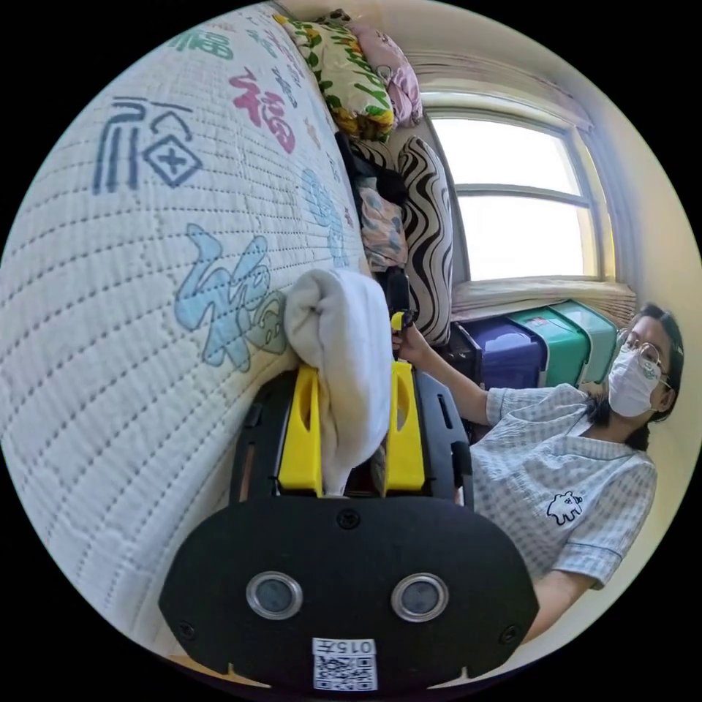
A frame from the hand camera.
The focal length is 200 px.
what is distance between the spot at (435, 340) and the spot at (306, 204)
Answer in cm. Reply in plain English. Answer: The distance from the spot at (435, 340) to the spot at (306, 204) is 70.6 centimetres.
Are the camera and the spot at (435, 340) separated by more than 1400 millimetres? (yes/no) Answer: no
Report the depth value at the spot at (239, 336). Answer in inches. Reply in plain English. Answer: Looking through the camera, the spot at (239, 336) is about 3.8 inches away.
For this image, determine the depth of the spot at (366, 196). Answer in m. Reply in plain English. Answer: From the lens, the spot at (366, 196) is about 0.525 metres away.
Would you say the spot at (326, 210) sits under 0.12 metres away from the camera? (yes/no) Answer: no
